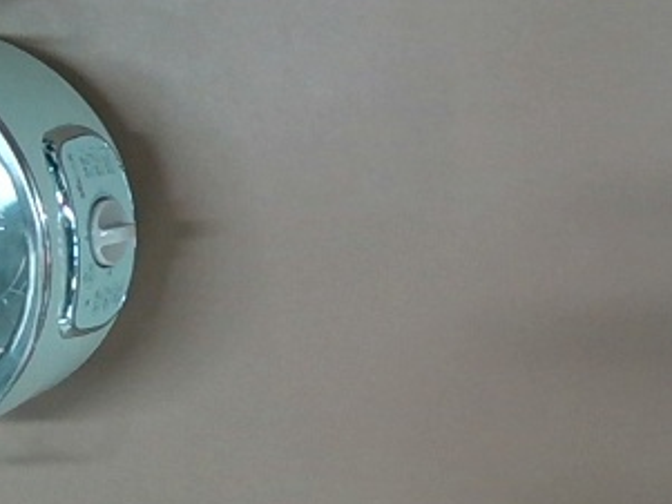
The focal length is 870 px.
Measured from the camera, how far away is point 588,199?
1.832 feet

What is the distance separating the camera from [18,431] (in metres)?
0.650

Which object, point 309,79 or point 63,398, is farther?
point 63,398

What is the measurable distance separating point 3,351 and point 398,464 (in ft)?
0.874

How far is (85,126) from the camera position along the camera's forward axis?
54.1 centimetres

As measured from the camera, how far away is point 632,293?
0.563 metres

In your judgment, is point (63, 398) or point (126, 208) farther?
point (63, 398)

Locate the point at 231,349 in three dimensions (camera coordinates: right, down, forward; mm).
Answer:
(-71, 67, 615)

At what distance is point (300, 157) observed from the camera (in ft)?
1.921

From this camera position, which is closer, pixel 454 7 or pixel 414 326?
pixel 454 7

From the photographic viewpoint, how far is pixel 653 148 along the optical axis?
1.792 feet

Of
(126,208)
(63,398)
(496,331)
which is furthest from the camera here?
(63,398)

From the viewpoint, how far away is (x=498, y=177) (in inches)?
22.28

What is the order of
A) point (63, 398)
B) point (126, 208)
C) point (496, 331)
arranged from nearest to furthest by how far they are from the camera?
point (126, 208) < point (496, 331) < point (63, 398)

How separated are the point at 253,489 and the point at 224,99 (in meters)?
0.274

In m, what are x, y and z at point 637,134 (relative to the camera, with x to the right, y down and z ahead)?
(0.197, -0.077, 0.547)

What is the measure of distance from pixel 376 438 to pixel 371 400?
0.091 ft

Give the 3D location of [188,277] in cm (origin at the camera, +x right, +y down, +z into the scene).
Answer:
(-9.9, 1.7, 61.1)

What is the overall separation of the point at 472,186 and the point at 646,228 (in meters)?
0.120

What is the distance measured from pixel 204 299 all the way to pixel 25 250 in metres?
0.130

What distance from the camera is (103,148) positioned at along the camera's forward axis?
1.782 ft

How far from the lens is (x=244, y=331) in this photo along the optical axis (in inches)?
24.06

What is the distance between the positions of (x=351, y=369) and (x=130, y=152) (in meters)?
0.209
